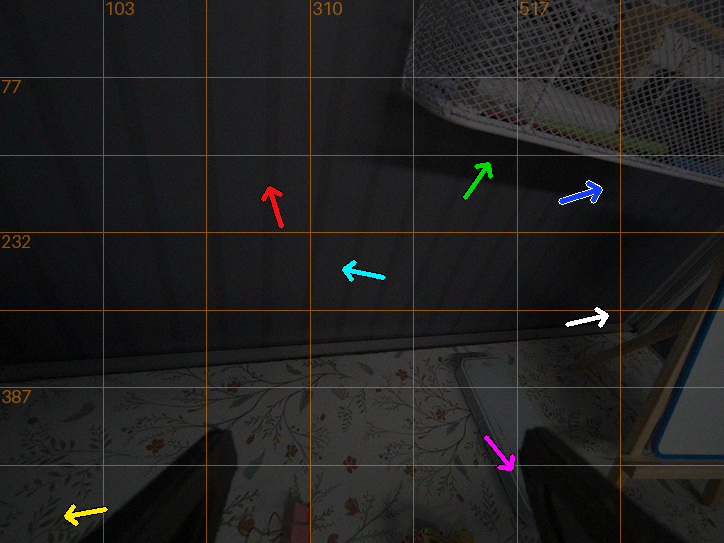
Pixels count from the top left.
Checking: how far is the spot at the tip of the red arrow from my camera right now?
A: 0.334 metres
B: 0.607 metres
A

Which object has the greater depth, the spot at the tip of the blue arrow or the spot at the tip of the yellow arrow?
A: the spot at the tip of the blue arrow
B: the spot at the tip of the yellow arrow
A

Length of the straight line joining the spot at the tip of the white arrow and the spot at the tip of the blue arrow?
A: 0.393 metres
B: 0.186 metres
A

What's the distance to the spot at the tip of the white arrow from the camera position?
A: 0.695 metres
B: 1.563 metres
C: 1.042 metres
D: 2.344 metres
A

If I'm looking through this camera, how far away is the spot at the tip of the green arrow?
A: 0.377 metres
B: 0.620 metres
A

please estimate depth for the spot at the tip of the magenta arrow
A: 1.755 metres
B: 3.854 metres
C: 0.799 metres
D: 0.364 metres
D

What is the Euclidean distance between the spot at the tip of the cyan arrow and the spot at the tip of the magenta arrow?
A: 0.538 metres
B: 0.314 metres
B

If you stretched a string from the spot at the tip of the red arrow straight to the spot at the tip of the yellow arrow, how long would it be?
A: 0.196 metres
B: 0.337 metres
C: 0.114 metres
B

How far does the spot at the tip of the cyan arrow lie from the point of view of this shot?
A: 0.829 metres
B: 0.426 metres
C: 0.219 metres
B

